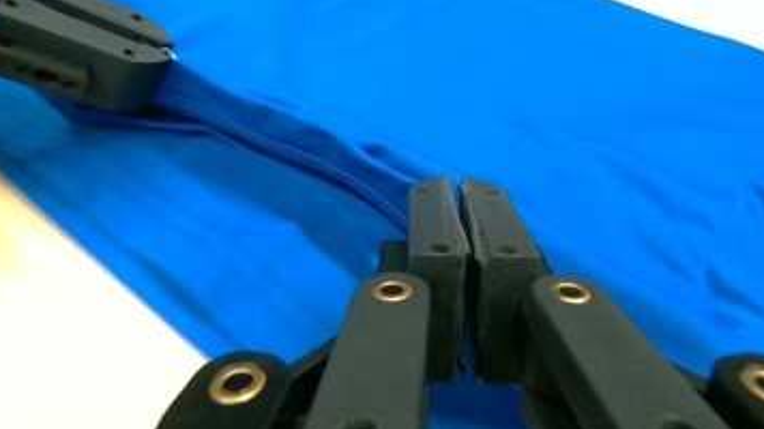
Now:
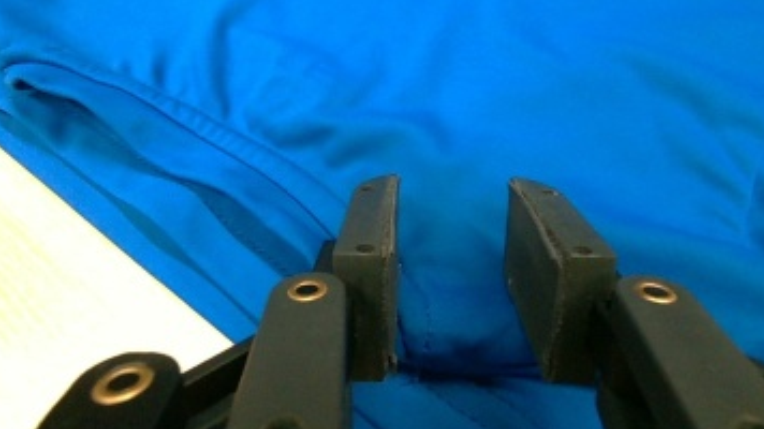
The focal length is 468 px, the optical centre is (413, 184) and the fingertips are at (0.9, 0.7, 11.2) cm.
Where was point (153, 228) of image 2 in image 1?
[175, 285]
